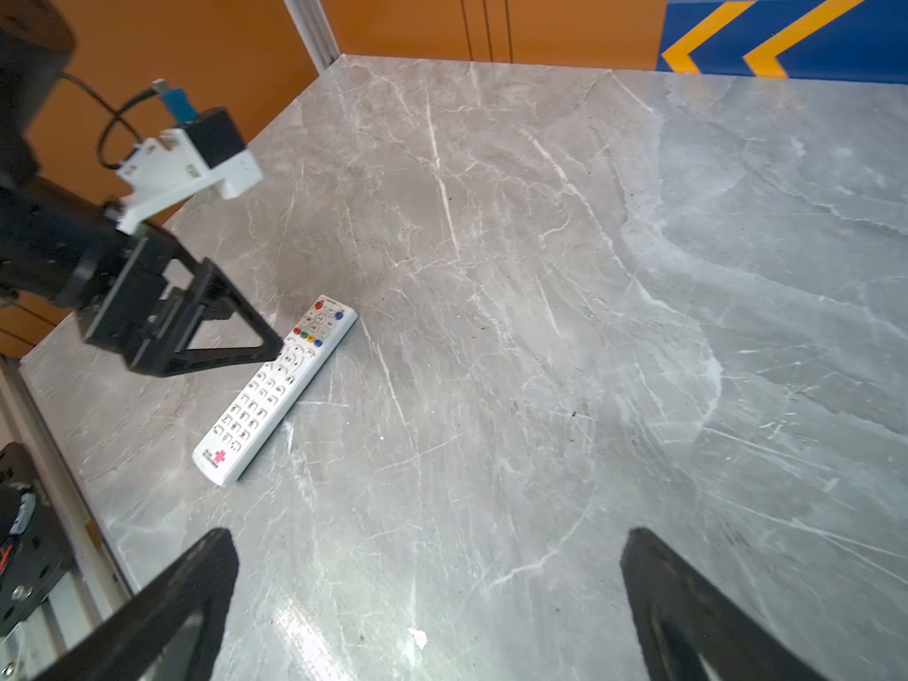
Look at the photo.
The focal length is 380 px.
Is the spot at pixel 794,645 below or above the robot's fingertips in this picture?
below
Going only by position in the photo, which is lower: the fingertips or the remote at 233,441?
the fingertips
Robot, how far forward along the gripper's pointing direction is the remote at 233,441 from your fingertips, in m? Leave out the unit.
0.194
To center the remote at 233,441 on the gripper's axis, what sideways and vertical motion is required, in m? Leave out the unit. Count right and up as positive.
(-0.170, -0.142)
